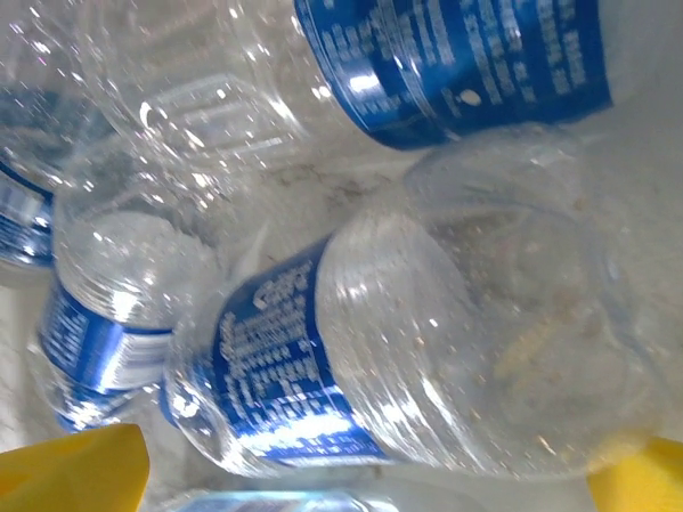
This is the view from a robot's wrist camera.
1. Which gripper side, left or right, should face away from the blue-capped bottle near (34,151) for a sideways push, as the camera sees it?
A: right B: left
A: right
2. Which way, left or right, should the blue-labelled bottle near (148,234) be pushed, as seen from the camera, to bring it to the middle of the picture?
A: left B: right
B: right
3. Of the two sideways gaps around the blue-labelled bottle near (148,234), is the gap to the left border the smaller one?
A: yes B: no
A: yes
4. If your eyes travel up the frame, which of the blue-labelled bottle near (148,234) or the blue-capped bottle near (34,151) is the final one they meet?
A: the blue-capped bottle B: the blue-labelled bottle
A: the blue-capped bottle
5. Trimming the image from the top edge downward, which of the blue-labelled bottle near (148,234) or the blue-capped bottle near (34,151) stays visible longer?
A: the blue-labelled bottle B: the blue-capped bottle
A: the blue-labelled bottle
